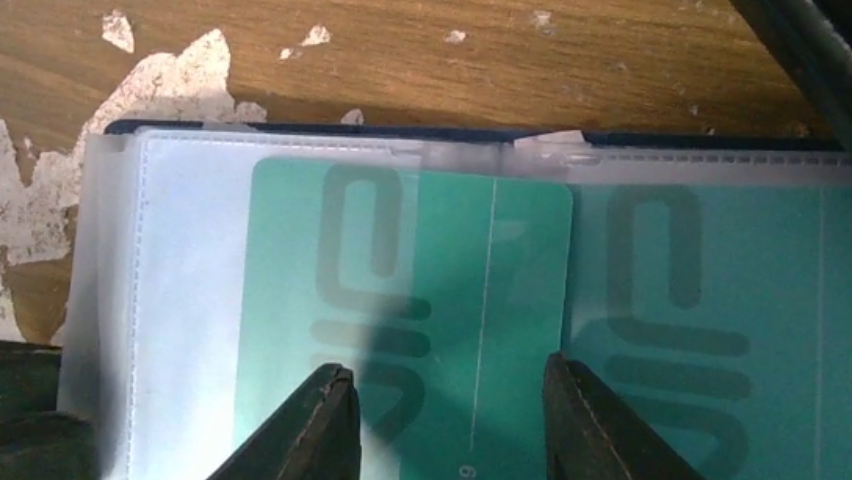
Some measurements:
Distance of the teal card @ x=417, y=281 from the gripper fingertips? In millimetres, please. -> The fingertips are 19 mm from the teal card @ x=417, y=281.
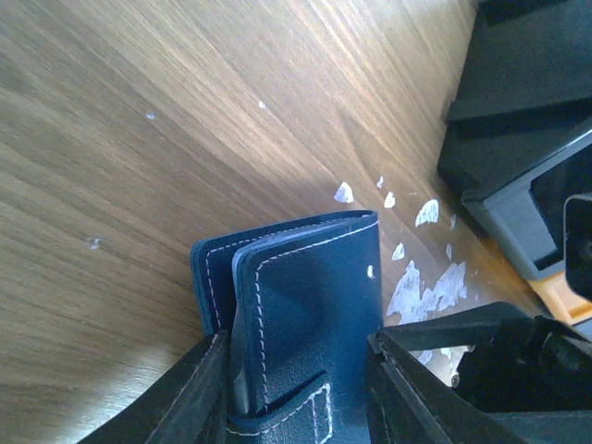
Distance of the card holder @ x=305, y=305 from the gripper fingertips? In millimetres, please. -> The fingertips are 13 mm from the card holder @ x=305, y=305.
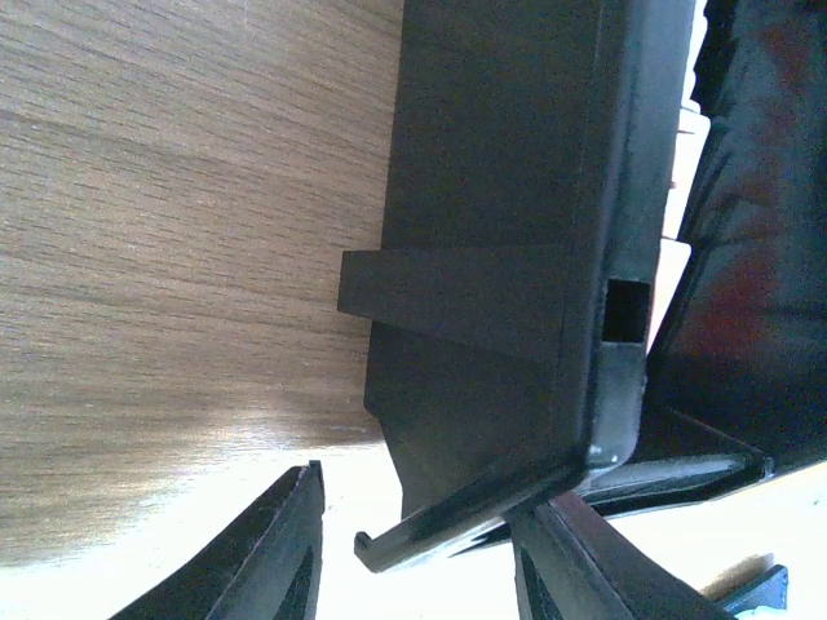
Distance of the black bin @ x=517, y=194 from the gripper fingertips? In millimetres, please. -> The fingertips are 58 mm from the black bin @ x=517, y=194.
